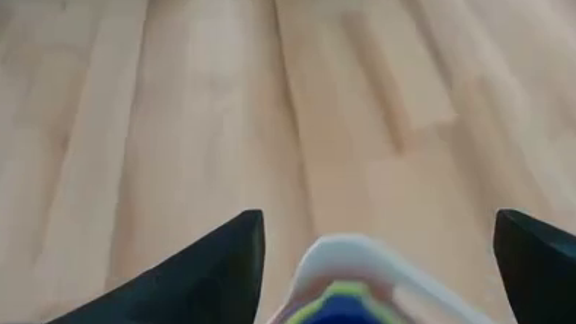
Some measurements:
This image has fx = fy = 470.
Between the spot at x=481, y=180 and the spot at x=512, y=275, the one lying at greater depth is the spot at x=481, y=180.
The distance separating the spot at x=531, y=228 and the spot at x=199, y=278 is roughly 63 mm.
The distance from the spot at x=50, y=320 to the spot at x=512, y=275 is 292 mm.
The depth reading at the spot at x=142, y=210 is 351 mm.
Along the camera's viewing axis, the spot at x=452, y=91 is 401 mm out.
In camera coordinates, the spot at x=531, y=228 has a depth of 89 mm.
